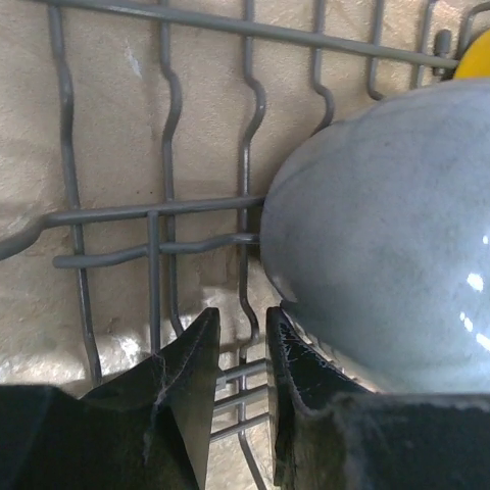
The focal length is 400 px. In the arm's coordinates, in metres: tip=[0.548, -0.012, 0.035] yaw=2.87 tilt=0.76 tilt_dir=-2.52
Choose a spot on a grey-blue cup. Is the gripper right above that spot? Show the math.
Grey-blue cup: at (425, 240)
Going straight down, the gripper lands at: (228, 303)
Offset right in the picture ≈ 0.011 m
Offset up in the picture ≈ 0.042 m
Picture right, in the arm's axes = (cos(yaw), sin(yaw)) = (cos(2.87), sin(2.87)) = (-0.963, 0.268)
Picture up, in the arm's axes = (-sin(yaw), cos(yaw)) = (-0.268, -0.963)
Move = offset right · picture right + offset up · picture up = 0.011 · (-0.963, 0.268) + 0.042 · (-0.268, -0.963) = (-0.022, -0.037) m
New position = tip + move = (0.548, -0.012) + (-0.022, -0.037) = (0.526, -0.049) m
Length of the move = √((-0.022)² + (-0.037)²) = 0.043 m
Lined up (within 0.02 m)? 0.043 ≥ 0.02, so no
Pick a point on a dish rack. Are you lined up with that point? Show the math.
Dish rack: at (159, 214)
Going straight down, the gripper lands at: (228, 303)
Offset right in the picture ≈ -0.026 m
Offset up in the picture ≈ 0.038 m
Picture right, in the arm's axes = (cos(yaw), sin(yaw)) = (cos(2.87), sin(2.87)) = (-0.963, 0.268)
Picture up, in the arm's axes = (-sin(yaw), cos(yaw)) = (-0.268, -0.963)
Move = offset right · picture right + offset up · picture up = -0.026 · (-0.963, 0.268) + 0.038 · (-0.268, -0.963) = (0.015, -0.044) m
New position = tip + move = (0.548, -0.012) + (0.015, -0.044) = (0.563, -0.056) m
Length of the move = √(0.015² + (-0.044)²) = 0.046 m
Lined up (within 0.02 m)? 0.046 ≥ 0.02, so no
